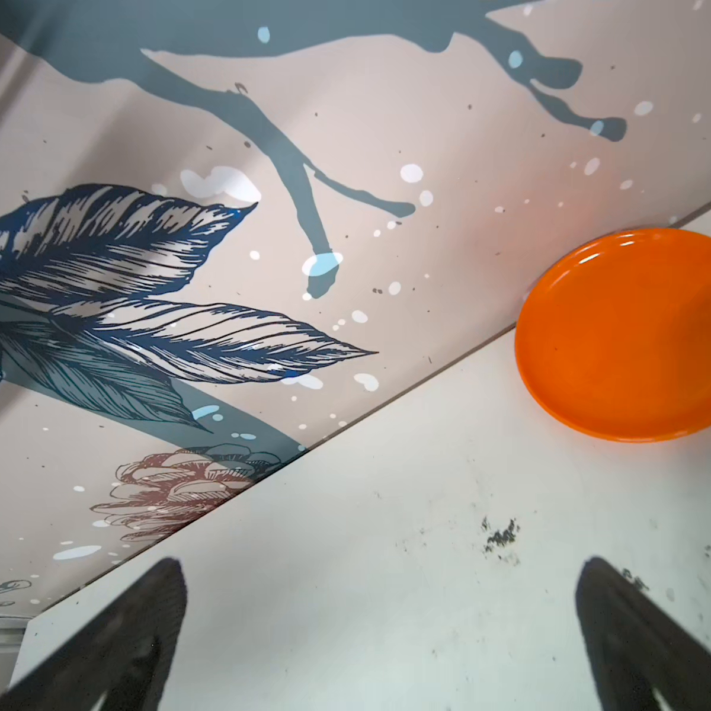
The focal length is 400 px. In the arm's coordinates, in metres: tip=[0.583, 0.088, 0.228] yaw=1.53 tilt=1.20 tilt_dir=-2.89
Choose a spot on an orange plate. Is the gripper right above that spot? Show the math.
Orange plate: pixel (646, 336)
Where the gripper would land: (591, 625)
Gap right in the picture ≈ 0.084 m
Gap up in the picture ≈ 0.154 m
Picture right, in the arm's axes = (cos(yaw), sin(yaw)) = (cos(1.53), sin(1.53)) = (0.041, 0.999)
Picture up, in the arm's axes = (-sin(yaw), cos(yaw)) = (-0.999, 0.041)
Move = gap right * picture right + gap up * picture up = 0.084 * (0.041, 0.999) + 0.154 * (-0.999, 0.041) = (-0.150, 0.090) m
New position = tip + move = (0.583, 0.088) + (-0.150, 0.090) = (0.433, 0.178) m
Length of the move = sqrt((-0.150)^2 + 0.090^2) = 0.175 m
Lined up (within 0.02 m)? 0.175 >= 0.02, so no
